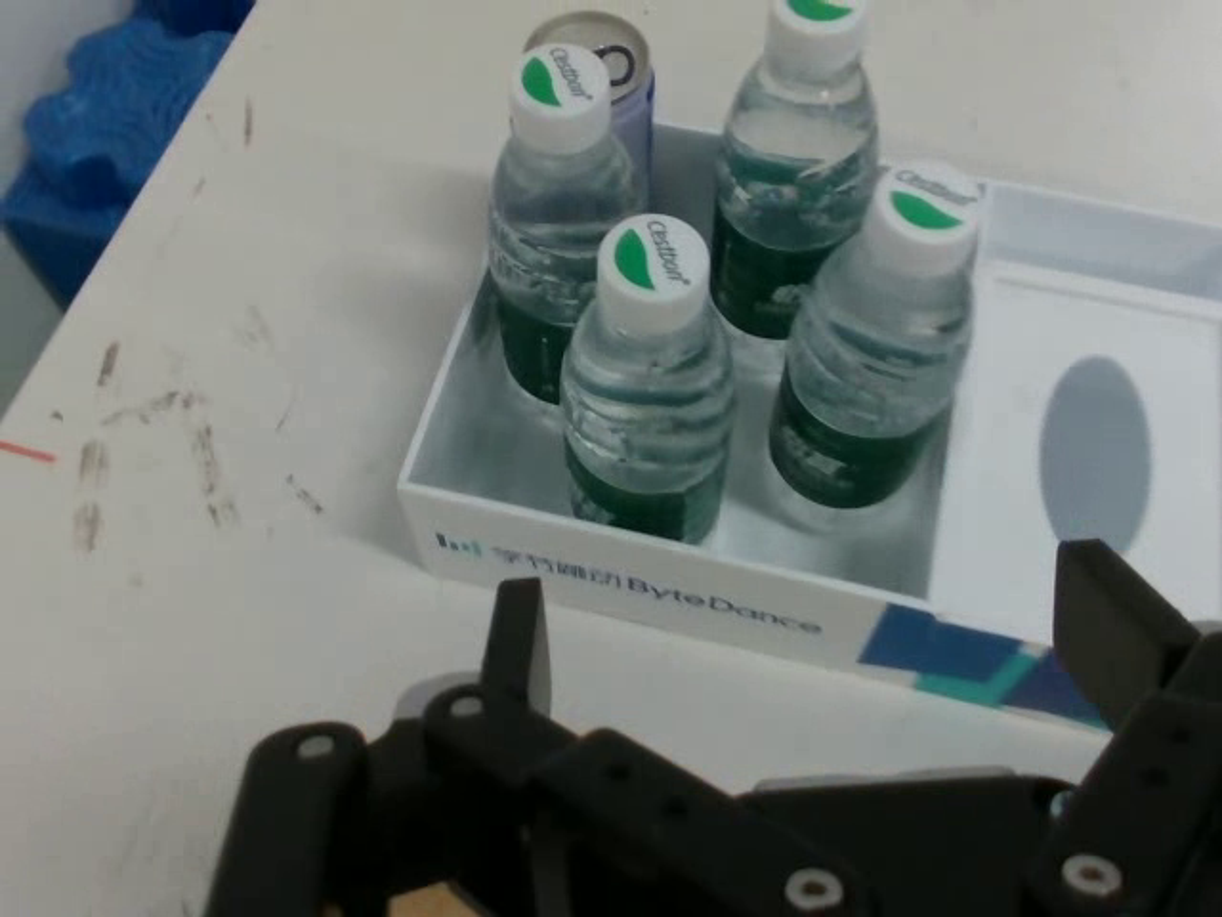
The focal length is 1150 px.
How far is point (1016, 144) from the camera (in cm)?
59.7
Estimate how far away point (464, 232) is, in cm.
56.9
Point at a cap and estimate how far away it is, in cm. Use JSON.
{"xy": [562, 85], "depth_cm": 35.5}
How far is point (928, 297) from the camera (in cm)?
34.7
